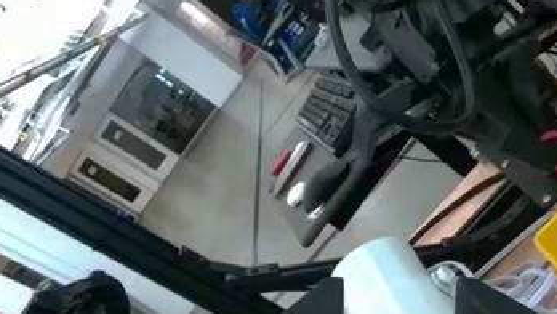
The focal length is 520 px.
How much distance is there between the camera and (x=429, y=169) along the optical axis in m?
2.423

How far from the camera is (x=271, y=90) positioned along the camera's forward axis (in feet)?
16.798

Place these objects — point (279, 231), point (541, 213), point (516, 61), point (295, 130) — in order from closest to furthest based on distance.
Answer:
point (516, 61), point (541, 213), point (295, 130), point (279, 231)

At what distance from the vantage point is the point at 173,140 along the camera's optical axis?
5.248 metres

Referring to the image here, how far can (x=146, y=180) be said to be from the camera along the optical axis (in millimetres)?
5229

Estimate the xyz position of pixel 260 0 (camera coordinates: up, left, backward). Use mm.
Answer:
(1100, 114, -3869)

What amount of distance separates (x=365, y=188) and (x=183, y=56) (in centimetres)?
445.2

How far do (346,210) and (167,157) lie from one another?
4.481 meters

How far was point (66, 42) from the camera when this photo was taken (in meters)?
4.830

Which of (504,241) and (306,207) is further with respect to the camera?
(306,207)

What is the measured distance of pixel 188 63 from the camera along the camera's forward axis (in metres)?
5.160

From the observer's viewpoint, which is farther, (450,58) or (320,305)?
(450,58)

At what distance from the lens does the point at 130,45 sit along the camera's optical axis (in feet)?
16.590

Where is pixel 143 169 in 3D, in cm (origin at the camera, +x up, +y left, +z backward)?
(-12.8, 127.3, -521.4)

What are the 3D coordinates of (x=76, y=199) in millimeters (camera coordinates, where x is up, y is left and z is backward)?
(-43, 195, -537)

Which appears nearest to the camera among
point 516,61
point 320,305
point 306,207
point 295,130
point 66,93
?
point 320,305

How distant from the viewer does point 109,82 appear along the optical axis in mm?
5082

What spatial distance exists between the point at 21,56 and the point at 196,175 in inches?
66.44

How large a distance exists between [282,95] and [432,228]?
14.500 feet

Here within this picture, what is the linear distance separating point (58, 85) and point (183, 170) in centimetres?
127.3

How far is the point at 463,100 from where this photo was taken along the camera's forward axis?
321mm

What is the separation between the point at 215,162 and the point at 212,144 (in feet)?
0.557

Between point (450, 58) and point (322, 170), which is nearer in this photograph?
point (450, 58)
